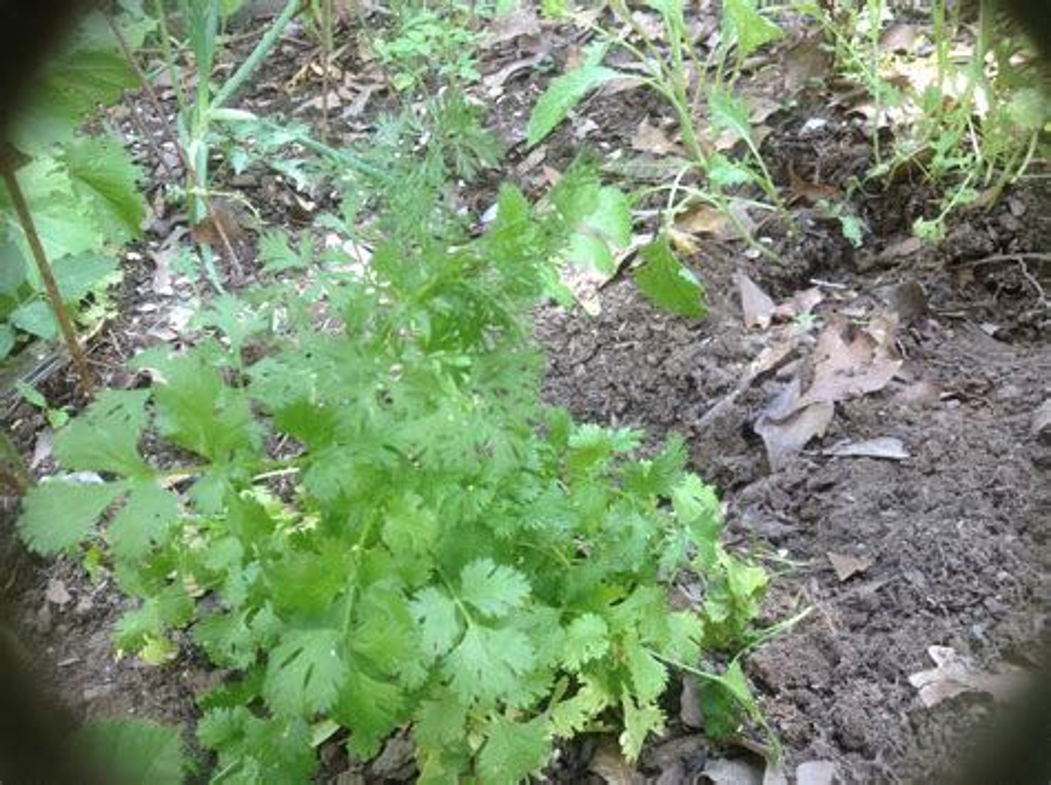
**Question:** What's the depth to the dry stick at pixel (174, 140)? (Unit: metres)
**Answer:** I'd say 1.571 m.

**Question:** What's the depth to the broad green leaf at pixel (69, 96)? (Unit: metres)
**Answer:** I'd say 0.982 m.

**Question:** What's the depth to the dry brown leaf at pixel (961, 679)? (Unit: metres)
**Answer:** I'd say 1.149 m.

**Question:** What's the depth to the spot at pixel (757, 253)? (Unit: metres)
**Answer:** I'd say 1.592 m.

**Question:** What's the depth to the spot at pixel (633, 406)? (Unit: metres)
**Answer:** I'd say 1.452 m.

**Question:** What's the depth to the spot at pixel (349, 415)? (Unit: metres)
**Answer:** I'd say 0.951 m.

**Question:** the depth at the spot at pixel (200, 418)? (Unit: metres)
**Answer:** Maybe 0.968 m.

